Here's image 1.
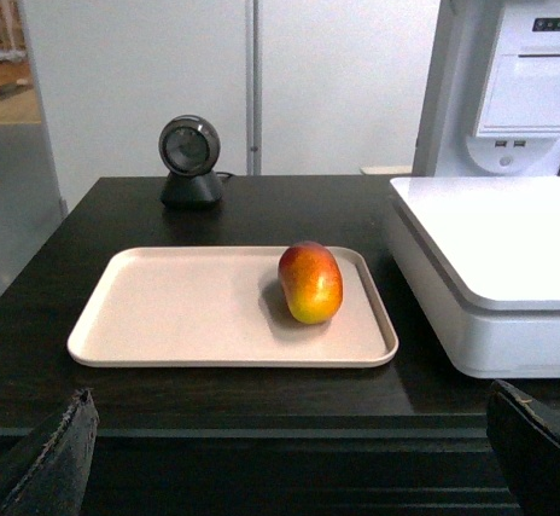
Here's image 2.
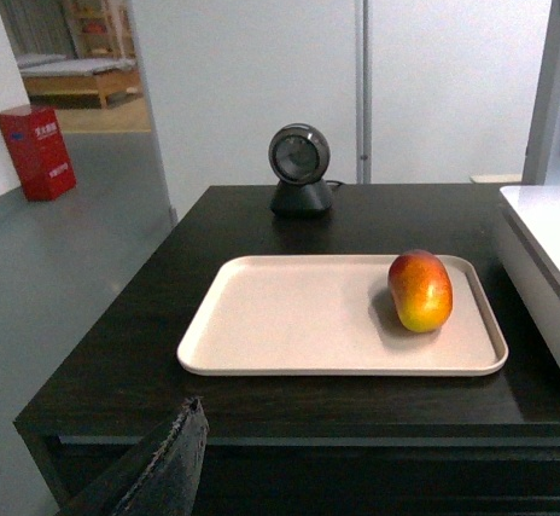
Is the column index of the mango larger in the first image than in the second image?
No

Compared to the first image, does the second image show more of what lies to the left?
Yes

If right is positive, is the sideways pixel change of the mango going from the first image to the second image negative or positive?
Positive

